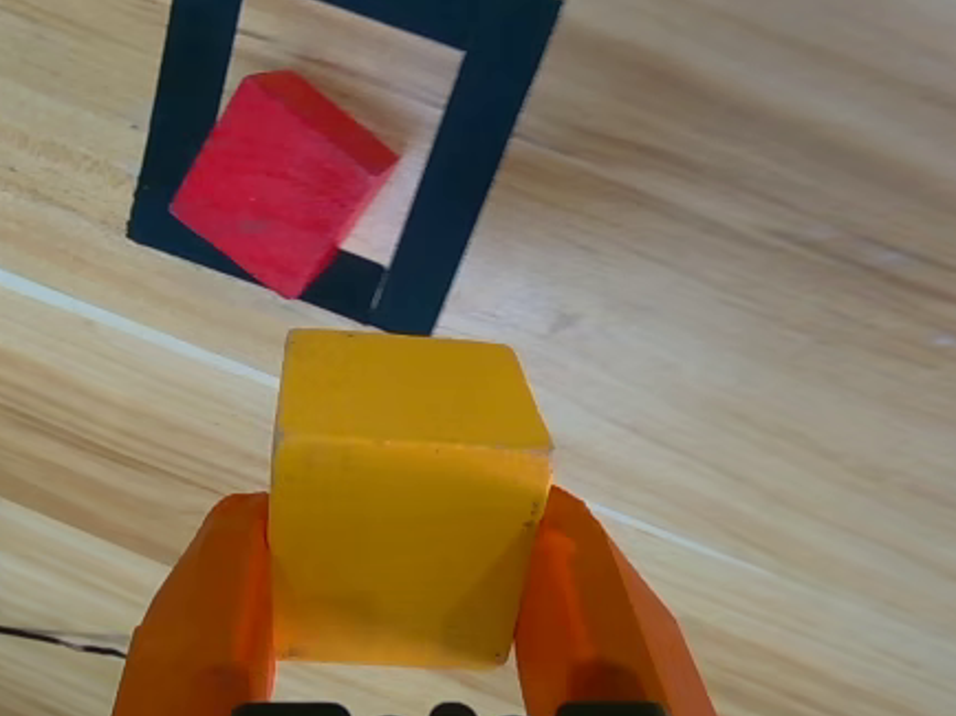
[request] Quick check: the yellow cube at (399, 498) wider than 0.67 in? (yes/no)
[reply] Yes.
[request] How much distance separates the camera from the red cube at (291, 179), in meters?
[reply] 0.213 m.
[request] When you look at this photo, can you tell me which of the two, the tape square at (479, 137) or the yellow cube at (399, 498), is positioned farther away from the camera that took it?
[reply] The tape square.
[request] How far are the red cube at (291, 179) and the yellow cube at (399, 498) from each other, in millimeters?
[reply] 120 mm.
